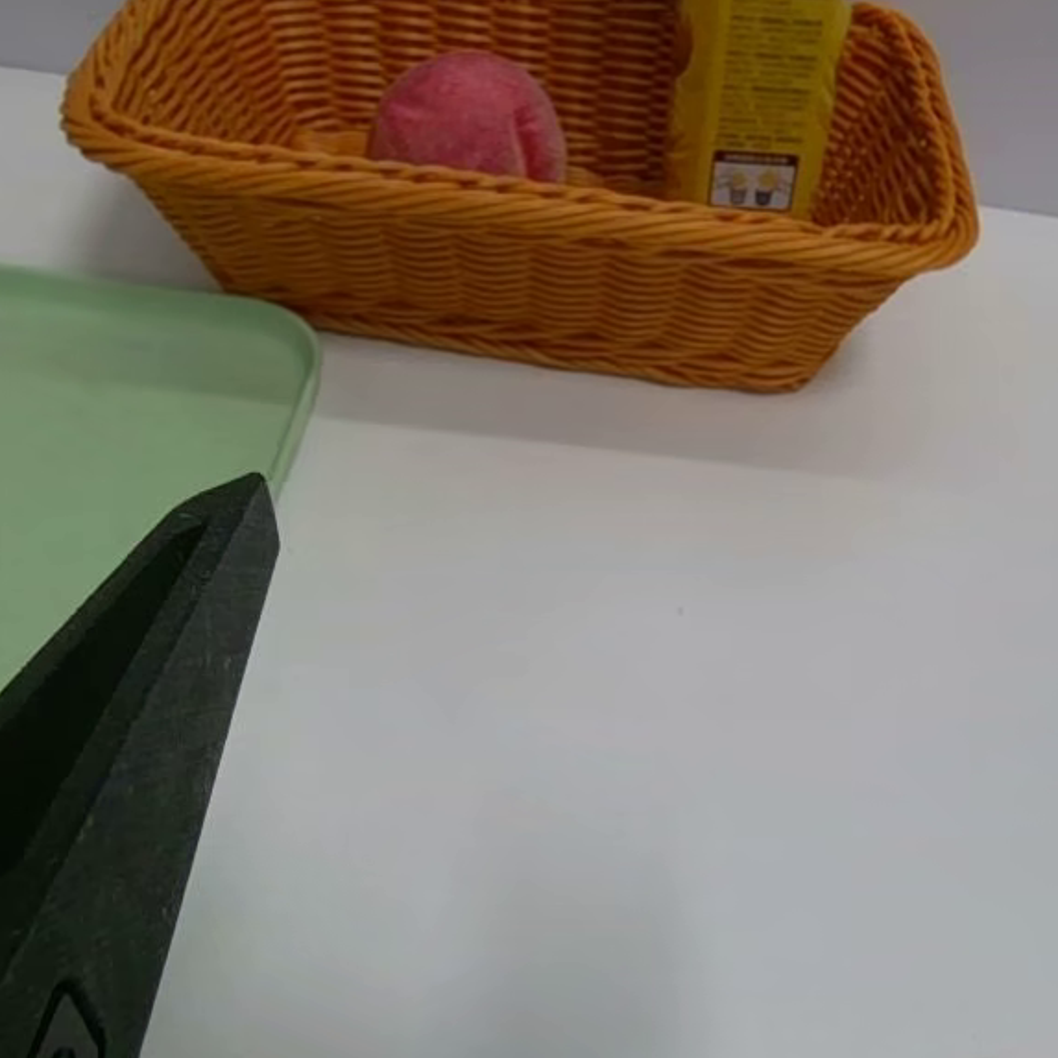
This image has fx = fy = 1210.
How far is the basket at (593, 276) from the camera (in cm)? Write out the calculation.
Actual span ≈ 29.3 cm
Opposite edges: (69, 83), (976, 223)
Span in pixels = √((976 - 69)² + (223 - 83)²) = 918 px
Distance from the camera = focal length · actual span / span in pixels = 1210 · 29.3 / 918 = 38.6 cm
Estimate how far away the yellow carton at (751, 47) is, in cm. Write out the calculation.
Actual span ≈ 5.5 cm
Opposite edges: (680, 42), (838, 54)
Span in pixels = √((838 - 680)² + (54 - 42)²) = 158 px
Distance from the camera = focal length · actual span / span in pixels = 1210 · 5.5 / 158 = 42.1 cm
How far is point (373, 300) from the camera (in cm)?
42.9
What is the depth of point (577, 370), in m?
0.45
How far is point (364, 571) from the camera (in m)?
0.37
